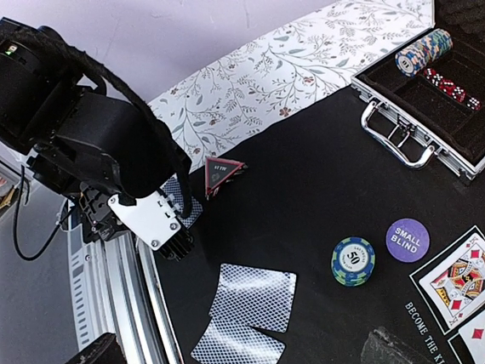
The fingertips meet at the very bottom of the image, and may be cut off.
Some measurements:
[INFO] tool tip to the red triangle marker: 30.2 centimeters
